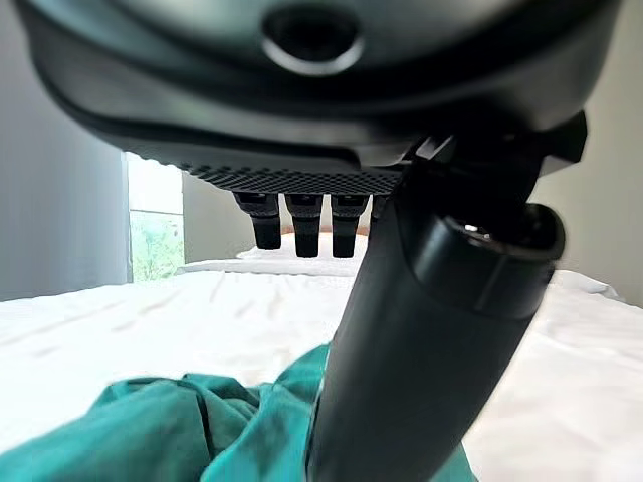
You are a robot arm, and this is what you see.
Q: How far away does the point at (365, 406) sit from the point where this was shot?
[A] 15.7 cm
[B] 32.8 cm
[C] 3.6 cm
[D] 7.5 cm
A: [D] 7.5 cm
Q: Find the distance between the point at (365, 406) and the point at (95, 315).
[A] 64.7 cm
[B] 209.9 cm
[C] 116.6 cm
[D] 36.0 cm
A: [A] 64.7 cm
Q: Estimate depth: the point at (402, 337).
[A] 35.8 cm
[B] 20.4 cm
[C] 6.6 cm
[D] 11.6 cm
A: [C] 6.6 cm
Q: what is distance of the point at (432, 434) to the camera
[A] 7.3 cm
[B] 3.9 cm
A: [A] 7.3 cm
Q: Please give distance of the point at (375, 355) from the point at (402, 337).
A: 0.9 cm
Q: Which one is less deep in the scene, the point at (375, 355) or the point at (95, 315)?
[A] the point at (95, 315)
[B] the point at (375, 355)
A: [B] the point at (375, 355)
